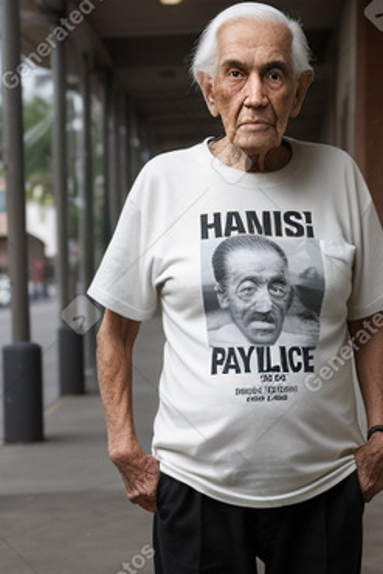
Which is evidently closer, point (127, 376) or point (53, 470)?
point (127, 376)

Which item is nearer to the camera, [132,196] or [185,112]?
[132,196]

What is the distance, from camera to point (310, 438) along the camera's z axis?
291cm

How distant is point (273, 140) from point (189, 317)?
42 centimetres

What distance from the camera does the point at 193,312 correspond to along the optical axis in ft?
9.59

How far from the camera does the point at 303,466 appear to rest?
2.91 m

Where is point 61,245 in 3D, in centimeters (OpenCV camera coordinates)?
(-136, -43, 1429)

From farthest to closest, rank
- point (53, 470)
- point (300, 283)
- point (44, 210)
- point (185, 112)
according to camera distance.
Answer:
point (44, 210)
point (185, 112)
point (53, 470)
point (300, 283)

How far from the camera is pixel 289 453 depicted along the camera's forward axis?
9.52ft

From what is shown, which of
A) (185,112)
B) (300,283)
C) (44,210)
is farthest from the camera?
(44,210)

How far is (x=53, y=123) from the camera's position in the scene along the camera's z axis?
13.8m

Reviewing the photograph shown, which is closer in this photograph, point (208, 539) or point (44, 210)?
point (208, 539)

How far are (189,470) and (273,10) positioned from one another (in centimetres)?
101

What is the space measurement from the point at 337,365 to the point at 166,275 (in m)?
0.42

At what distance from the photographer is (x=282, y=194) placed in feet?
9.76

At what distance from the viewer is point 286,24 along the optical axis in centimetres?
295

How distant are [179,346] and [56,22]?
36.0 feet

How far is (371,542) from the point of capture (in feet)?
22.4

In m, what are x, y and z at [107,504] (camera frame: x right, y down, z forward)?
(-0.50, 1.31, 8.15)

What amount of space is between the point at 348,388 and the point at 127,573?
139 inches

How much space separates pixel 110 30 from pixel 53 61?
6.26ft

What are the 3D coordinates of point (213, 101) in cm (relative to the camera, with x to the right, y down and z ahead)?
(5, -40, 300)

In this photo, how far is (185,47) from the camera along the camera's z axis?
17.4 meters
